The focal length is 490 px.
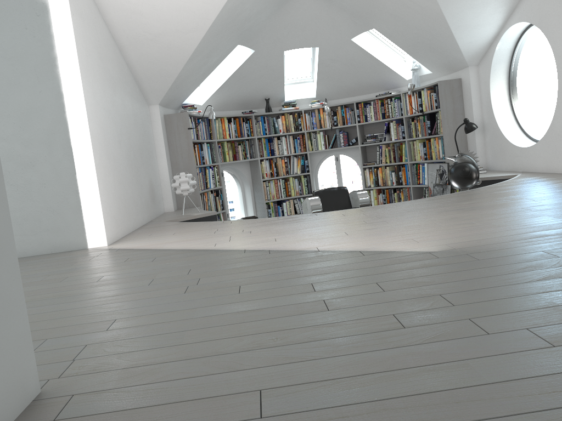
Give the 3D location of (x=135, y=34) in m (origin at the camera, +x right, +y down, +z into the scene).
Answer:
(-1.56, -1.74, 5.24)

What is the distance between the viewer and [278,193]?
28.7 feet

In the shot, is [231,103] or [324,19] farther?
[231,103]

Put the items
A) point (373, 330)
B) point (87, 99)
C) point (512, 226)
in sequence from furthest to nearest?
point (87, 99) > point (512, 226) > point (373, 330)

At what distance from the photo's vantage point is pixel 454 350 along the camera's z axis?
4.23ft

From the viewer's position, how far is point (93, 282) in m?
2.74

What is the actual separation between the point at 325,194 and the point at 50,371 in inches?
226

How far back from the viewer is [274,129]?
8799 mm

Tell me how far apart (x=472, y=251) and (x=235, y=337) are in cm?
132

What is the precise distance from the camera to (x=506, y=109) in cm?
656

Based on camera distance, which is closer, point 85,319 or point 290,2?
point 85,319

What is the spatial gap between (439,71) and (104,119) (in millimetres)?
5151

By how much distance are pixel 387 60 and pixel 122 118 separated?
4598 millimetres

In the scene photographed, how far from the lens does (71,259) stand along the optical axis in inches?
145

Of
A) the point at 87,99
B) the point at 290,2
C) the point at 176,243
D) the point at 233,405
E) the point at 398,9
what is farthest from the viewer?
the point at 290,2

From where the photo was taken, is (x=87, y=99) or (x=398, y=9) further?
(x=398, y=9)

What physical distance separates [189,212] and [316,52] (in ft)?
12.1

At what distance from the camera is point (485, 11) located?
224 inches

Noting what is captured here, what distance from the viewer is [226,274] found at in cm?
251

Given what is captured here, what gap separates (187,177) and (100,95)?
5.72 feet

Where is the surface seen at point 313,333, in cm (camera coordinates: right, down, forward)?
(10, 44, 154)

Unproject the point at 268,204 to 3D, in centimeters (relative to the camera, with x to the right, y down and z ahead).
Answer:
(-23, 15, 875)

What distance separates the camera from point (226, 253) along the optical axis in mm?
3090
